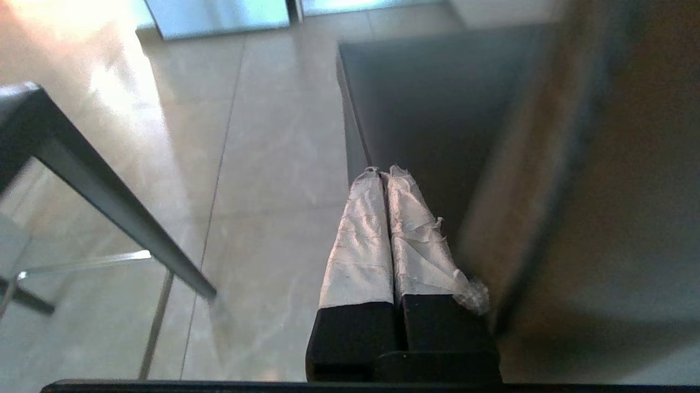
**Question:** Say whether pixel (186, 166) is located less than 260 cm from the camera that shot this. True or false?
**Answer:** true

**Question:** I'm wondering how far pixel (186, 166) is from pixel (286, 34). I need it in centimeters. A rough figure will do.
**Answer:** About 95 cm apart.

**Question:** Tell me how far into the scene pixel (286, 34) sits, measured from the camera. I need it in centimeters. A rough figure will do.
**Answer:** I'd estimate 175 cm.

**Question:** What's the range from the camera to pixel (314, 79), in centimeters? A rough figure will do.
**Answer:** It's about 148 cm away.

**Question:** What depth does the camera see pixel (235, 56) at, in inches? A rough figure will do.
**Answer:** It's roughly 64 in from the lens.

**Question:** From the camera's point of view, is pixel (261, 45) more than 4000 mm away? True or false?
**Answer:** false

